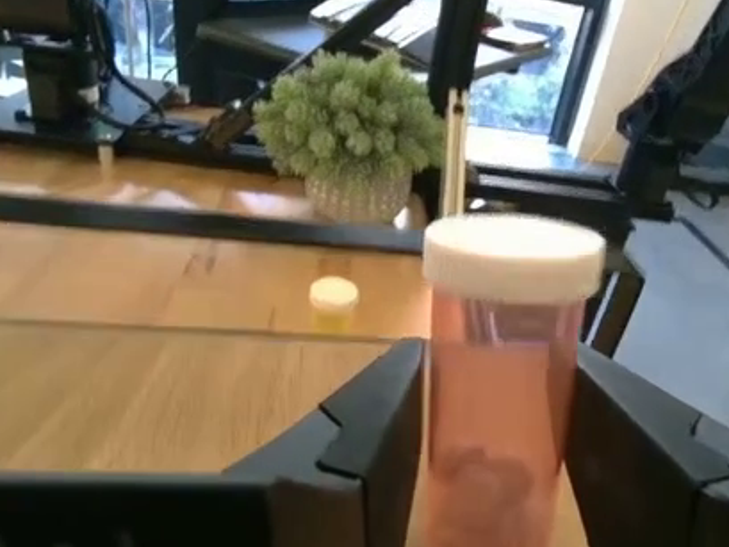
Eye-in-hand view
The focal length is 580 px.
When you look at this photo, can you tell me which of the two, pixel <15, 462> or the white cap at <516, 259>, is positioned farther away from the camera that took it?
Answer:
pixel <15, 462>
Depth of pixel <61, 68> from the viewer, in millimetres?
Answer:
557 mm
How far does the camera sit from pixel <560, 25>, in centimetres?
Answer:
254.2 cm
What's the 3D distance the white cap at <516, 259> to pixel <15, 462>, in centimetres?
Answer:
11.2 cm
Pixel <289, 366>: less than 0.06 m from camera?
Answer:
no
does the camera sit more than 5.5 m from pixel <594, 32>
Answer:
no
